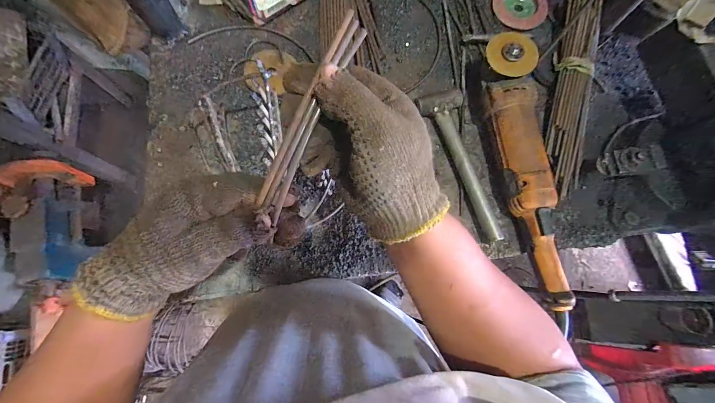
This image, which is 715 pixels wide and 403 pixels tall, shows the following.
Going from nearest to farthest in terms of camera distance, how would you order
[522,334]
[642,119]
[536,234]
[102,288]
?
[102,288], [522,334], [536,234], [642,119]

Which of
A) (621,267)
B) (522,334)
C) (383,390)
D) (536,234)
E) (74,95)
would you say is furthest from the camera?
(621,267)

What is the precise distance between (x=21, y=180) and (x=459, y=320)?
132.8cm

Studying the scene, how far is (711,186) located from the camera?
1.235 feet

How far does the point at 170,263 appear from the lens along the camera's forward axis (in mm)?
221

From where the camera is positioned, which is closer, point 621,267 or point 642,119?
point 642,119

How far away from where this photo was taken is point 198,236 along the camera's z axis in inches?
8.85

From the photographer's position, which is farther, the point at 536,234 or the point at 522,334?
the point at 536,234

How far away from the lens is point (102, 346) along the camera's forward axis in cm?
24.8

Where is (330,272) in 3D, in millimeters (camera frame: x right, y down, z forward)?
(-37, 98, 432)

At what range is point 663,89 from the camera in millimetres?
453

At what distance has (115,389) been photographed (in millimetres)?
256

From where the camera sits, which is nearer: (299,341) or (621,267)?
(299,341)

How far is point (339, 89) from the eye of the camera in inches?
7.78

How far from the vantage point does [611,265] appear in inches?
50.07

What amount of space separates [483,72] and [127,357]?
0.59m

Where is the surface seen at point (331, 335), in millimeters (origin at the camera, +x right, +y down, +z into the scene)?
(-23, 118, 277)

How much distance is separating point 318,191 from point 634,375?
52.84 inches

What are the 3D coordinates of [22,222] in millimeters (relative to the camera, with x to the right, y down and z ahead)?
(-943, 58, 884)

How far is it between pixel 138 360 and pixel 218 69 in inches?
16.81

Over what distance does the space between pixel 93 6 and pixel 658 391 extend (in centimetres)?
202.1

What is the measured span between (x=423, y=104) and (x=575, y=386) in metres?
0.39

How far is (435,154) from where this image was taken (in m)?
0.49
